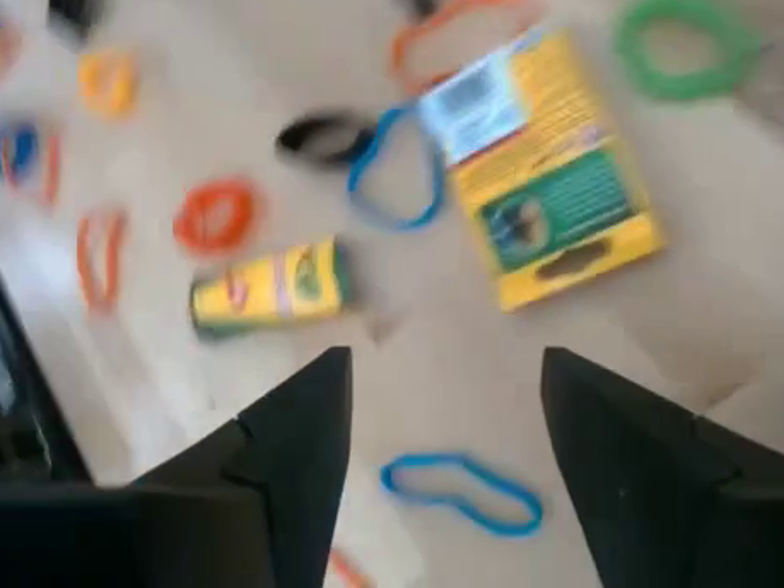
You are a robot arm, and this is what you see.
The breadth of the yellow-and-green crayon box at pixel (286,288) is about 3.6 cm.
